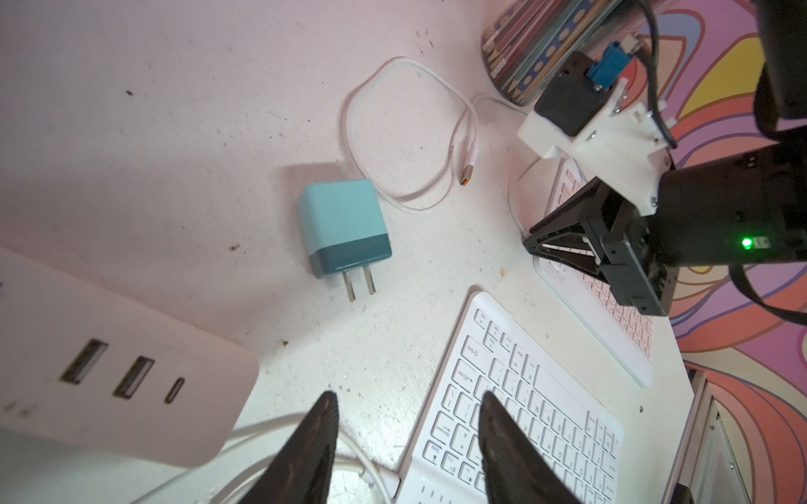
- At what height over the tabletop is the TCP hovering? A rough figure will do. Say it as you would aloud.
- seventy-four millimetres
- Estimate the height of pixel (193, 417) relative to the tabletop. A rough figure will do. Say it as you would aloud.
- twenty-six millimetres
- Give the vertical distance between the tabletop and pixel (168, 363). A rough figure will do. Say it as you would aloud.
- twenty-five millimetres
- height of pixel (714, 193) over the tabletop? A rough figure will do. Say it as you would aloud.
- one hundred twenty-six millimetres
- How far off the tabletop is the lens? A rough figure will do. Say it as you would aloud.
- one hundred sixty-two millimetres
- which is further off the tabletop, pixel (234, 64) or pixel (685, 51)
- pixel (685, 51)
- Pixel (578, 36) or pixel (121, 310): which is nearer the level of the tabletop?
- pixel (121, 310)
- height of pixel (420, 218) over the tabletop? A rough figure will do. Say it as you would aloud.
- zero millimetres
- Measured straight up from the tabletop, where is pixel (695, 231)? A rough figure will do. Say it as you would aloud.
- one hundred fifteen millimetres
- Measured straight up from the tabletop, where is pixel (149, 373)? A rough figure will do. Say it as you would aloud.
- twenty-six millimetres
